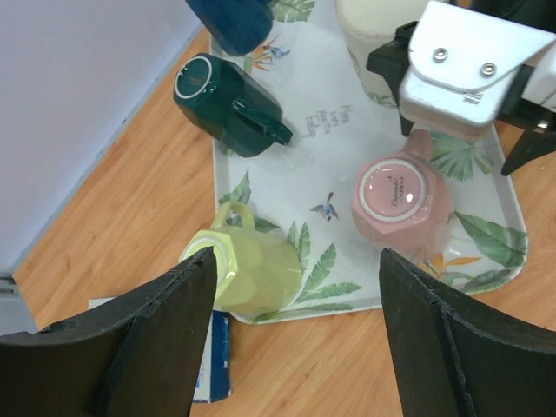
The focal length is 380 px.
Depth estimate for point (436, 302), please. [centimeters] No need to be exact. Around 9 centimeters.
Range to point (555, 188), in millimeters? Approximately 316 millimeters.
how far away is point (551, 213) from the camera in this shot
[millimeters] About 313 millimeters from the camera.
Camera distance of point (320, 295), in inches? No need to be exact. Point (320, 295) sits about 15 inches away.
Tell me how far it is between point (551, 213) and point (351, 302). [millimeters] Approximately 196 millimeters.
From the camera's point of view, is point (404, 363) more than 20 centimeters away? No.
